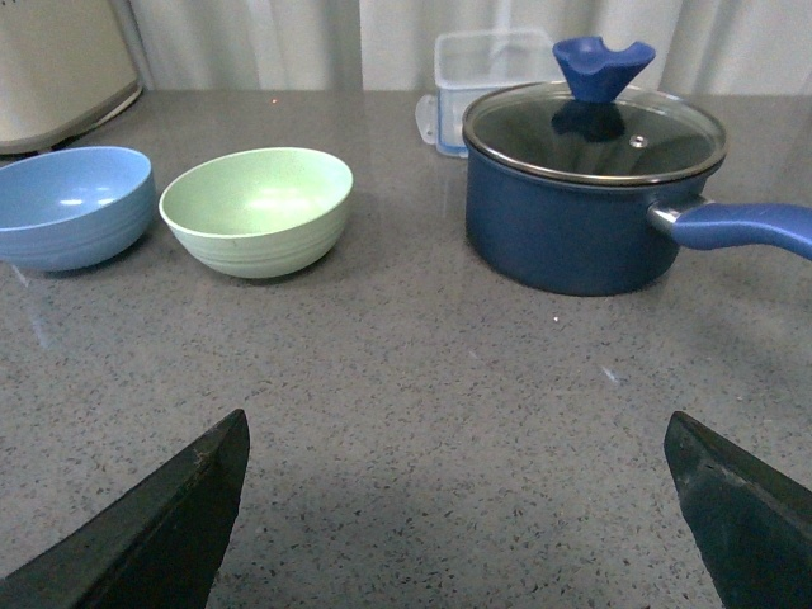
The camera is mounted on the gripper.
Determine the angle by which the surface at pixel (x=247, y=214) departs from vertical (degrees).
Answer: 41°.
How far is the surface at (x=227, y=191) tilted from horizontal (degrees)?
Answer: 72°.
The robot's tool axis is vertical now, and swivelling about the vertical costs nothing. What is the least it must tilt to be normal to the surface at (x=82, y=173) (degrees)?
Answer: 71°.
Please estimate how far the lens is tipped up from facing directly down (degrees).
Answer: 51°.
